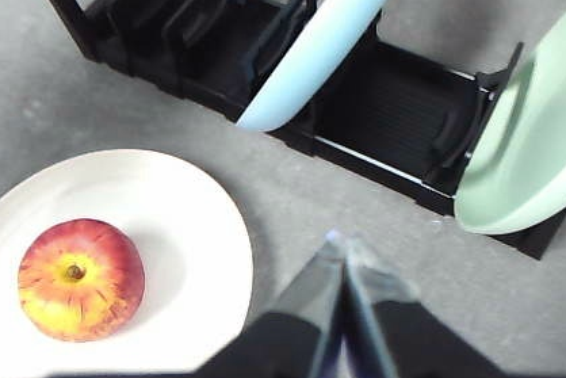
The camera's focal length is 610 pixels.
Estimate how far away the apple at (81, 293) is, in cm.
35.0
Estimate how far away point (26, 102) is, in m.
0.50
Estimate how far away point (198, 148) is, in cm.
47.2
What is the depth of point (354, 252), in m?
0.12
